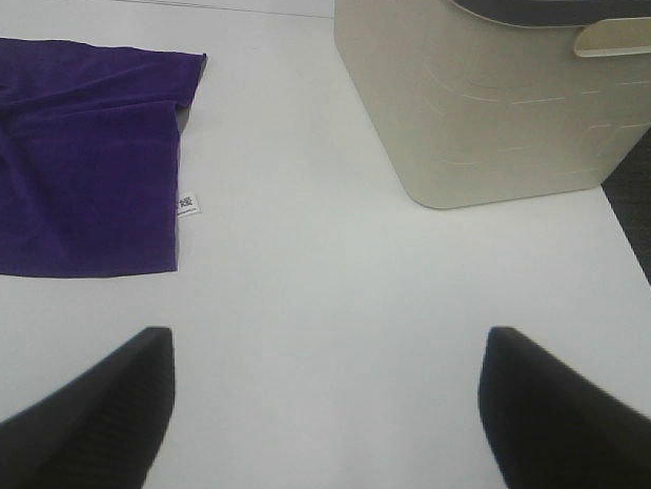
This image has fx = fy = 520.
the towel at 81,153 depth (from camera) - 47.5 cm
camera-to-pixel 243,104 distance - 54.4 cm
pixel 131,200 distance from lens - 45.3 cm
